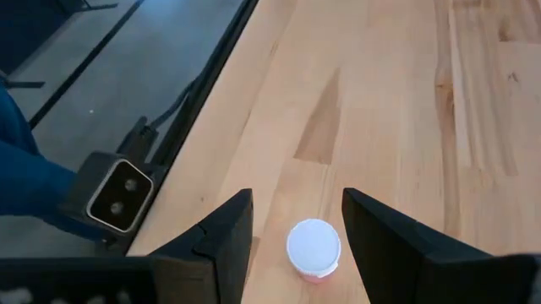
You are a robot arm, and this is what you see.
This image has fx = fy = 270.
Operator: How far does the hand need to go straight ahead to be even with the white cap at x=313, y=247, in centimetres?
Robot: 1.2 centimetres from the fingertips.
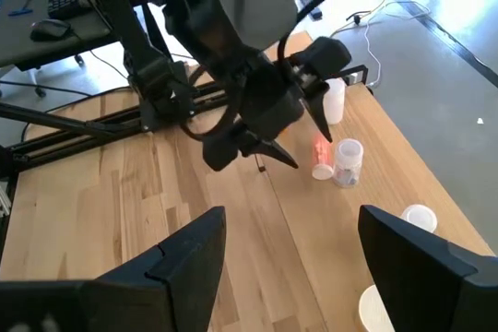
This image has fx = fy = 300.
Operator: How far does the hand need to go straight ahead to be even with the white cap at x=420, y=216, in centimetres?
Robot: 15.9 centimetres from the fingertips.
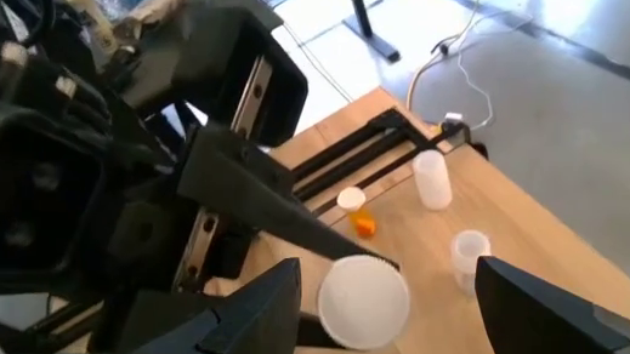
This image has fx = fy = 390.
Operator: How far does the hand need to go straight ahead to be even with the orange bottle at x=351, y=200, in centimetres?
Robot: 26.9 centimetres from the fingertips.
